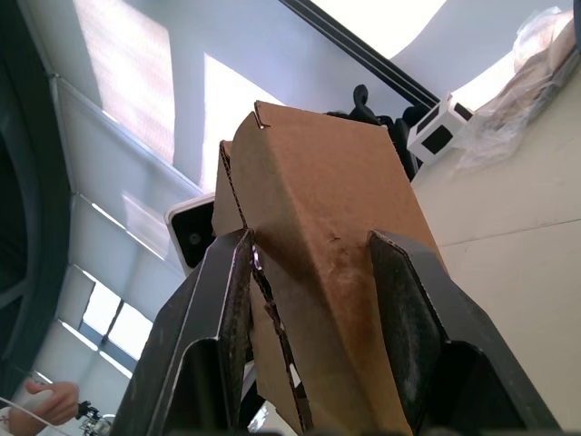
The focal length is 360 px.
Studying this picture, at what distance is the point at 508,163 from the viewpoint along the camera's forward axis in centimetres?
44.3

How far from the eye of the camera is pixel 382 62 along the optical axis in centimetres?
83.4

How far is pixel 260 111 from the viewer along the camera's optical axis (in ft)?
0.340

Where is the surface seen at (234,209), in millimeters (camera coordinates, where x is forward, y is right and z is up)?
(128, -21, 2)

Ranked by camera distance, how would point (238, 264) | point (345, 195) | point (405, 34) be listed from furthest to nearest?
point (405, 34) > point (345, 195) > point (238, 264)

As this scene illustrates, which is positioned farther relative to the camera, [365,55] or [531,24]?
[365,55]

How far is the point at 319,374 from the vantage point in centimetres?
9.3

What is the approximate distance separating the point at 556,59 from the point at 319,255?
0.531 metres

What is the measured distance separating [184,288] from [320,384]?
0.155ft

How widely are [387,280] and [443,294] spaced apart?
0.018m

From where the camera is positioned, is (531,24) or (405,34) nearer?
(531,24)

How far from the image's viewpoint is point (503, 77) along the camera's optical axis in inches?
22.60

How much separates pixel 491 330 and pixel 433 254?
19 millimetres

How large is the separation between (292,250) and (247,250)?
1.4 cm

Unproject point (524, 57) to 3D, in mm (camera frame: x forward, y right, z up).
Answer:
(513, 341, 230)

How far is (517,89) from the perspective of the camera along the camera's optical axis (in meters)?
0.471

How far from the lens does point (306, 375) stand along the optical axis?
98mm

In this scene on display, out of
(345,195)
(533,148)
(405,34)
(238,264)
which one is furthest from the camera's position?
(405,34)

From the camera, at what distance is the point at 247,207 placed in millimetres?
113

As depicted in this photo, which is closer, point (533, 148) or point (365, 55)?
point (533, 148)

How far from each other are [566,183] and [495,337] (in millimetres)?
349

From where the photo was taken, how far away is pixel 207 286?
2.69 inches

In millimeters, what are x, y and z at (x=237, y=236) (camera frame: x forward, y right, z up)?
(87, -13, -5)
